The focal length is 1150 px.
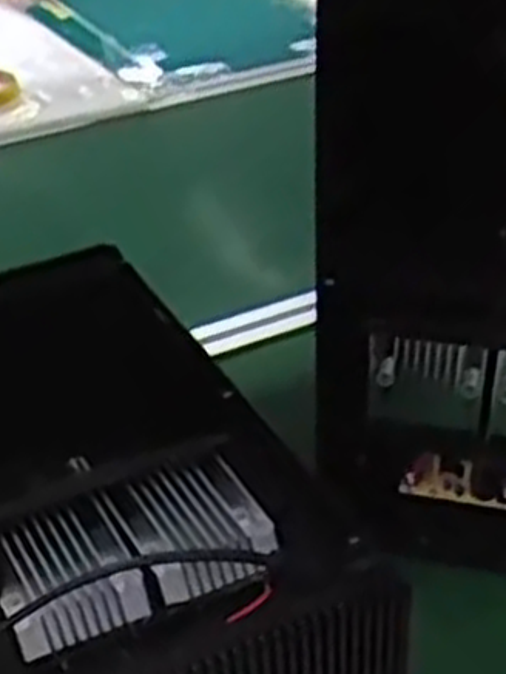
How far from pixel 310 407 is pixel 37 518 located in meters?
0.182

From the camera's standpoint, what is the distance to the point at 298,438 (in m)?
0.694

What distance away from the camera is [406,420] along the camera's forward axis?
0.692 m

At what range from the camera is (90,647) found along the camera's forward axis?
0.521 m

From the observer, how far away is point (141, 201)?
43.96 inches

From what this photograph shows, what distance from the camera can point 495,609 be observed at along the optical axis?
25.04 inches

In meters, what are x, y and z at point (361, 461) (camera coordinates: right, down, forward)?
(0.068, 0.078, 0.715)

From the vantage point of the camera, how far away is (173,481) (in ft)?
1.954

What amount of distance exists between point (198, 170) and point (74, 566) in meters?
0.591

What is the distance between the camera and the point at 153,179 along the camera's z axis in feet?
3.615

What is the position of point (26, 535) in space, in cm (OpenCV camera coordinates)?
(-11.3, 9.9, 57.0)

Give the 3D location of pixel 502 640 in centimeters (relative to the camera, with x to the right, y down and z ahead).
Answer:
(14.0, 17.0, 62.6)

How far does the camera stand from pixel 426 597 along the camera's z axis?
2.091ft

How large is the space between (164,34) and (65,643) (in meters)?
1.324

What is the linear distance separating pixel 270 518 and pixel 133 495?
0.238ft

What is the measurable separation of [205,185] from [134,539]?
57.2 cm

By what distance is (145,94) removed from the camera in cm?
132.9
